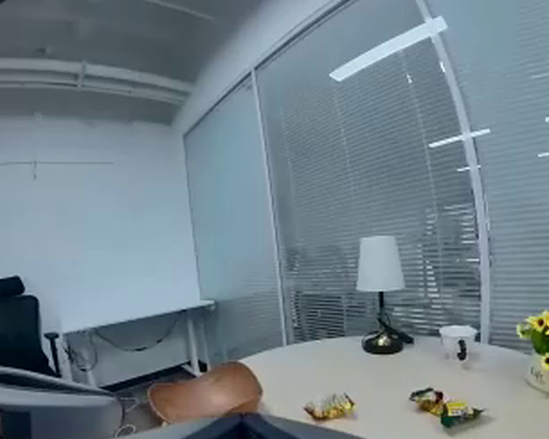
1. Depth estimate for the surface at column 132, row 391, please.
Looks like 183.6 cm.
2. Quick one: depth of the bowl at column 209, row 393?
Close to 53.7 cm.
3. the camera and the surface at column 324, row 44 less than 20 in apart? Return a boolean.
False
